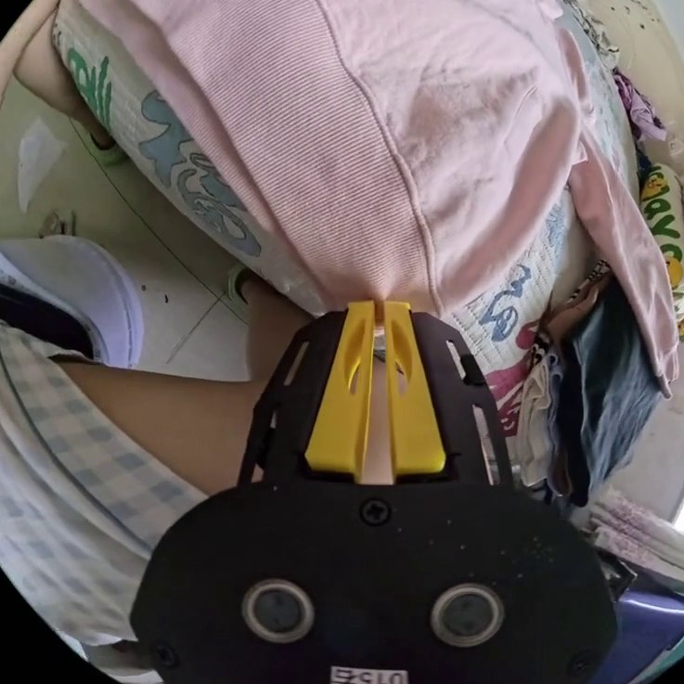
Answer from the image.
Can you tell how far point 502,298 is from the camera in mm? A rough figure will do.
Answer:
208
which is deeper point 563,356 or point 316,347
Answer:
point 563,356
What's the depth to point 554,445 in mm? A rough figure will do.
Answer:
289
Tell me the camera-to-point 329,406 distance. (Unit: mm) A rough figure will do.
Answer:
77
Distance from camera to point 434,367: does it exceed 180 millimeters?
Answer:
No
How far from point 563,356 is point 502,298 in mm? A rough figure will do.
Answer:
116
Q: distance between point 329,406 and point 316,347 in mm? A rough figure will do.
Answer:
26
